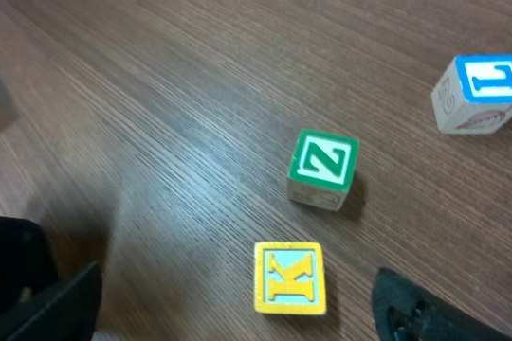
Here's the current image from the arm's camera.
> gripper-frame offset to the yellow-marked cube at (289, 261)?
right 24 mm, then down 25 mm, then forward 38 mm
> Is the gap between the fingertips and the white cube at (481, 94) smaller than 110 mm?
no
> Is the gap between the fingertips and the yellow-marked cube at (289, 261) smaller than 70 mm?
yes
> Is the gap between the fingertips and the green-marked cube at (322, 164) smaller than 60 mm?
no
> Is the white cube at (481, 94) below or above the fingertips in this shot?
above
